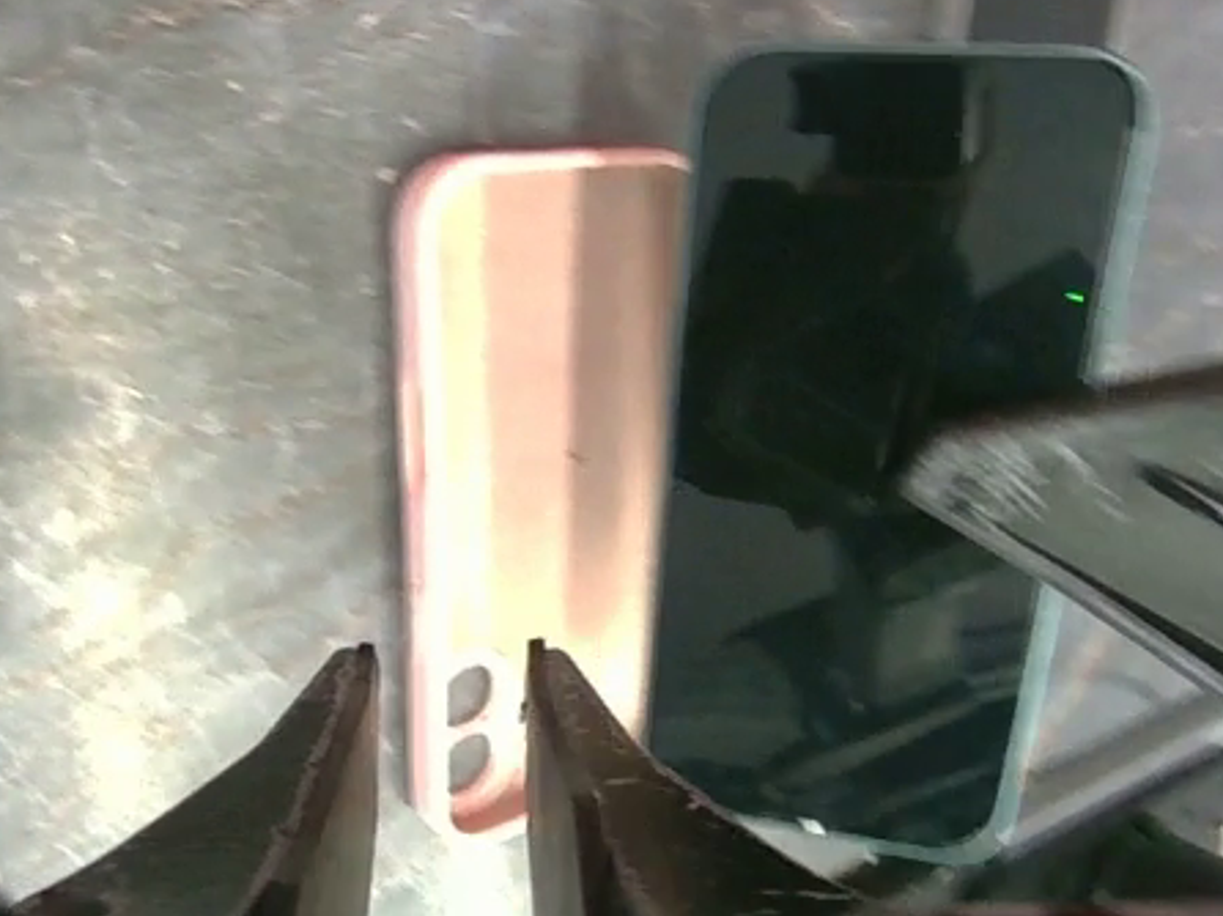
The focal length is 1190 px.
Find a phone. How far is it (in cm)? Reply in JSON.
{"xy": [911, 176], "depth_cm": 19.6}
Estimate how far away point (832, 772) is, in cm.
22.9
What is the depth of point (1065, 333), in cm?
19.5
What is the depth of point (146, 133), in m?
0.20
